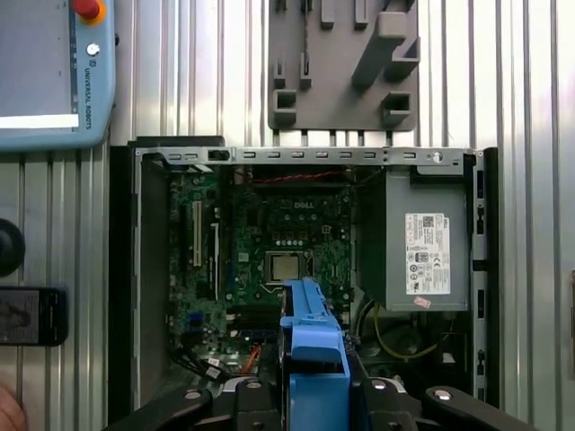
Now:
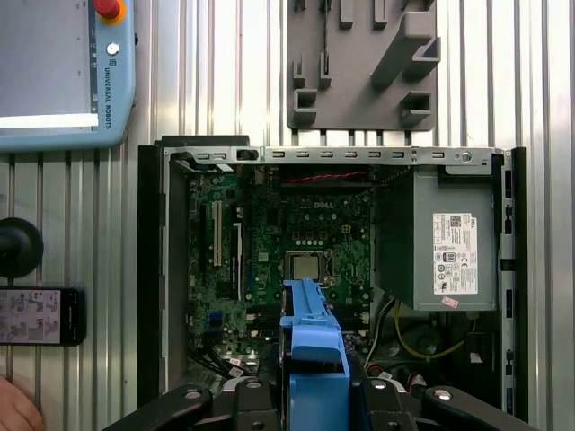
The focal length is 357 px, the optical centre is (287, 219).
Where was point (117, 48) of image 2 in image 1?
[97, 48]
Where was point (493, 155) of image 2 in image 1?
[465, 155]
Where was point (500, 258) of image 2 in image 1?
[473, 258]
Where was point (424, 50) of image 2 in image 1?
[405, 50]
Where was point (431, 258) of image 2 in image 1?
[404, 258]
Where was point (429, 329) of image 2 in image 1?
[409, 330]
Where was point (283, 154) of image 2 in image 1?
[254, 155]
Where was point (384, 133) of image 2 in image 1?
[366, 133]
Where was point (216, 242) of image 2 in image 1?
[196, 243]
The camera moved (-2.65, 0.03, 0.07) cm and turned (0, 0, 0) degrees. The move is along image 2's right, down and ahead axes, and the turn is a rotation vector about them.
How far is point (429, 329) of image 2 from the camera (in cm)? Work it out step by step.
Same point in image 1: (409, 330)
Lens distortion: small
Corrected for the turn = (409, 330) rotated by (0, 0, 0) degrees = (409, 330)
Shift in x = 409 - 429 = -20 px
Pixels from centre = 409 - 287 = 122 px
Depth = (focal length * move right - pixels from centre * move ahead) / shift = (357 * (-2.65) - 122 * 0.07) / (-20) = (-946.05 - 8.54) / (-20) = -954.59 / (-20) = 47.7 cm
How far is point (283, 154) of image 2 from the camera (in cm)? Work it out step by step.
Same point in image 1: (254, 155)
Lens distortion: small
Corrected for the turn = (254, 155) rotated by (0, 0, 0) degrees = (254, 155)
Shift in x = 254 - 283 = -29 px
Pixels from centre = 254 - 287 = -33 px
Depth = (focal length * move right - pixels from centre * move ahead) / shift = (357 * (-2.65) - (-33) * 0.07) / (-29) = (-946.05 - (-2.31)) / (-29) = -943.74 / (-29) = 32.5 cm
